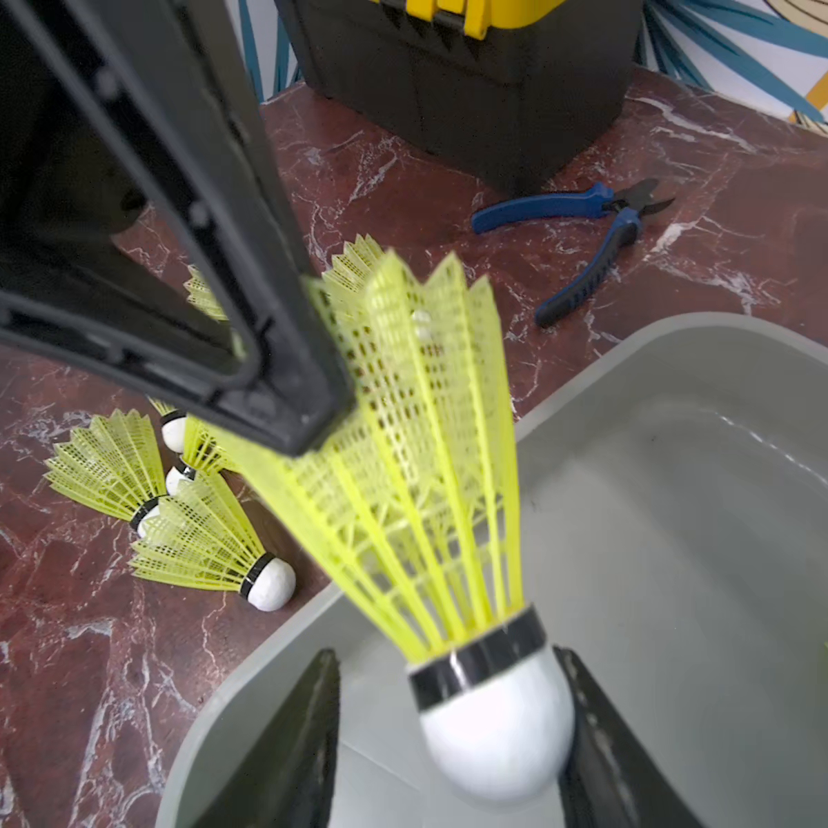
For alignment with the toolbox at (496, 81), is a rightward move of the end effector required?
yes
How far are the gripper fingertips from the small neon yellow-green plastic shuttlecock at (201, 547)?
22.1 centimeters
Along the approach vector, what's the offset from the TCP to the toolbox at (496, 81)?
31.0 centimeters
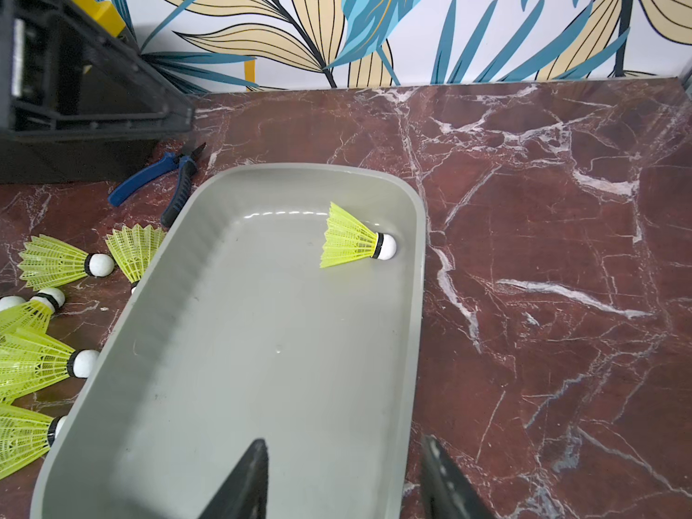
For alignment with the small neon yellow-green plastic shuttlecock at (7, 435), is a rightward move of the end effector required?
no
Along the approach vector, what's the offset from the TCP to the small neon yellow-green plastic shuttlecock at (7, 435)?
12.4 centimeters
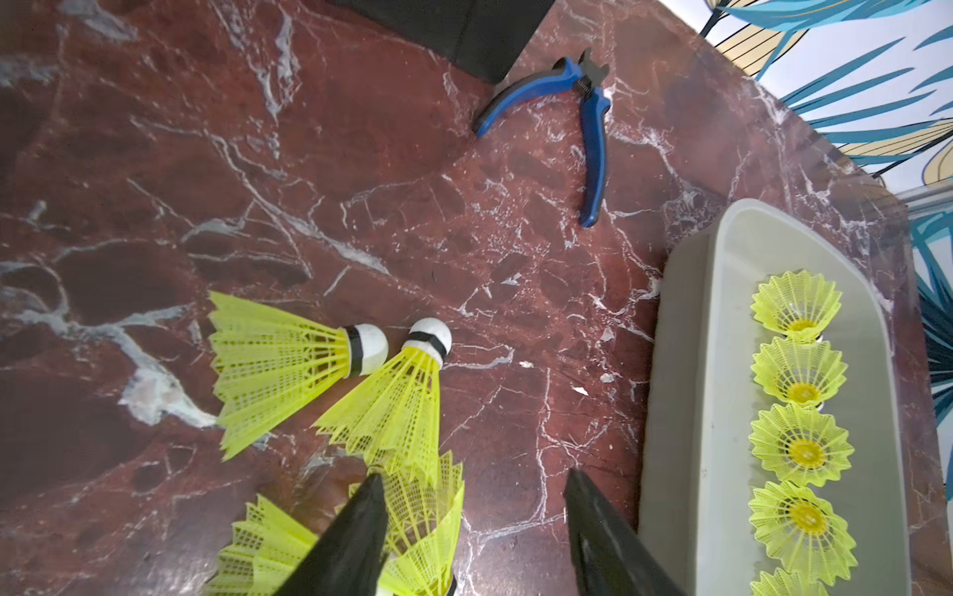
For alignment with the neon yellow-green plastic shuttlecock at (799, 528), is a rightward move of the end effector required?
yes
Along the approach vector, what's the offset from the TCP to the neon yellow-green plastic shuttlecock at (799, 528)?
10.8 centimeters
